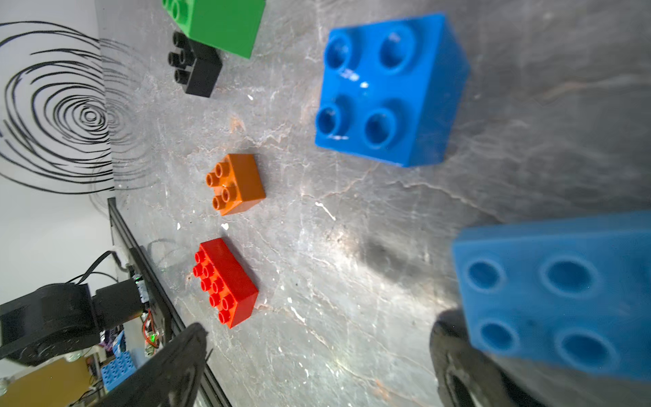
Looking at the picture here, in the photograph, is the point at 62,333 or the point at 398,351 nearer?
the point at 398,351

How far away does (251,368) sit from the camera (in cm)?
20.4

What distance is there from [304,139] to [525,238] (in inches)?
4.03

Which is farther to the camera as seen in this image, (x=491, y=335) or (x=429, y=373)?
(x=429, y=373)

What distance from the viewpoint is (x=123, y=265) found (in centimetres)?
48.7

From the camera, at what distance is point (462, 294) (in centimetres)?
7.3

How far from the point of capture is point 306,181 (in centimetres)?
13.2

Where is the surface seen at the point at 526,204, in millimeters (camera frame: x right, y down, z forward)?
(64, 0, 75)

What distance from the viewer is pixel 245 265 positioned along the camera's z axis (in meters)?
0.188

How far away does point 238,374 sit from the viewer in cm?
22.4

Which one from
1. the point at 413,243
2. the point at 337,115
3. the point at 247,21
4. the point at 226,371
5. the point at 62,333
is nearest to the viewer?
the point at 337,115

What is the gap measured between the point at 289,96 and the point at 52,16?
0.605m

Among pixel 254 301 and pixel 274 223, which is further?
pixel 254 301

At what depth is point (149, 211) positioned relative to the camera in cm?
34.5

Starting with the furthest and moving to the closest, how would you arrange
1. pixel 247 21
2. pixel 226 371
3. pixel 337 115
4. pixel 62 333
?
1. pixel 62 333
2. pixel 226 371
3. pixel 247 21
4. pixel 337 115

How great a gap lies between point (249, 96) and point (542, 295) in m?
0.169

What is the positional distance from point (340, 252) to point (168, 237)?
28.4cm

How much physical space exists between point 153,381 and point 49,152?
26.30 inches

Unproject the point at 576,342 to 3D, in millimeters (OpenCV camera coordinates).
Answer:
(65, 33, 61)

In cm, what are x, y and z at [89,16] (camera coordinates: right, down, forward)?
(-46.0, -33.8, 42.7)

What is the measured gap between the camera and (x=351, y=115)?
0.066 metres

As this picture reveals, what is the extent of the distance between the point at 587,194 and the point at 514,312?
0.037 meters

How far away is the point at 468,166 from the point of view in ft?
0.271
